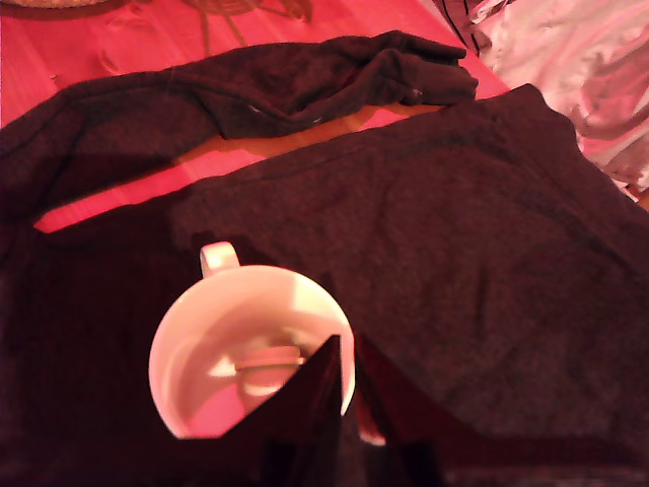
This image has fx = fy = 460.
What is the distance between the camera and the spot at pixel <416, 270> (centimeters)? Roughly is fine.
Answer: ~31 cm
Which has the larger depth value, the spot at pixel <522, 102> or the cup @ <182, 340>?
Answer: The spot at pixel <522, 102>
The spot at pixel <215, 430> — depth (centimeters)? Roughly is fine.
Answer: ~23 cm
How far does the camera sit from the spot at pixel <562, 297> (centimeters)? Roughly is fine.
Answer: ~32 cm
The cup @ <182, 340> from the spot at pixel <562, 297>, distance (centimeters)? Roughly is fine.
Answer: ~26 cm
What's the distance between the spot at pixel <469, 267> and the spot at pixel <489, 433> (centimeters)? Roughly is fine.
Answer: ~11 cm
